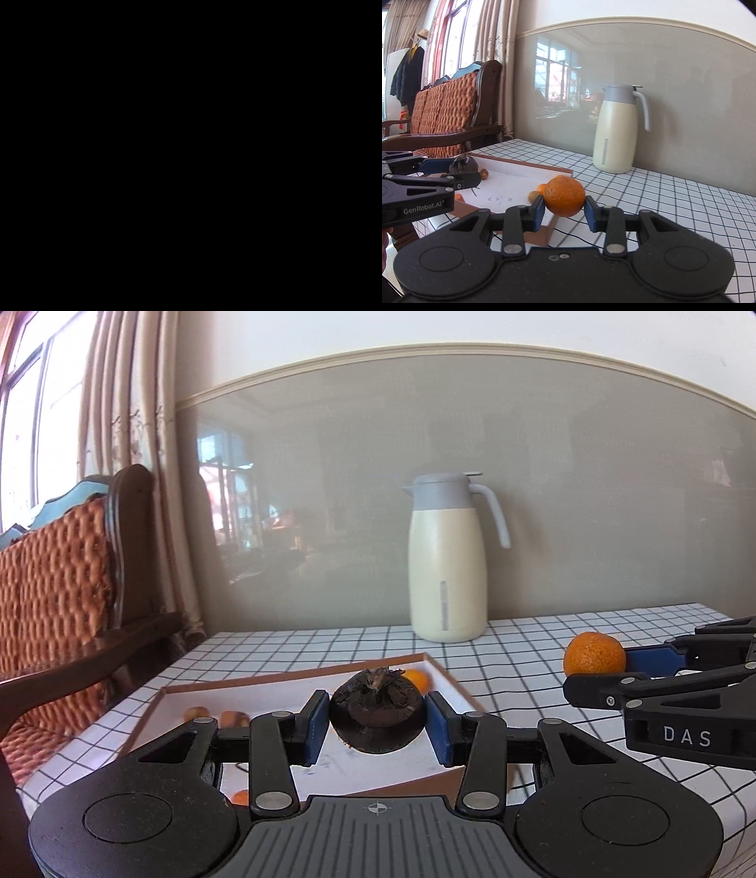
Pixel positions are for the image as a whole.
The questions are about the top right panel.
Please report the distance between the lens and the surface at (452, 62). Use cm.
About 158.9 cm from the camera.
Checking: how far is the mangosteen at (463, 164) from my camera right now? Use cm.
The camera is 17.9 cm from the mangosteen at (463, 164).
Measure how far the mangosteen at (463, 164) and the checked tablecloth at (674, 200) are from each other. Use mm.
Approximately 462 mm.
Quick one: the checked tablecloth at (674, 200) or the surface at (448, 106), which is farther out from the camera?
Looks like the surface at (448, 106).
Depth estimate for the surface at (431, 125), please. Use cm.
101.2 cm.
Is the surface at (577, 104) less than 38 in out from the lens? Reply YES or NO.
YES.
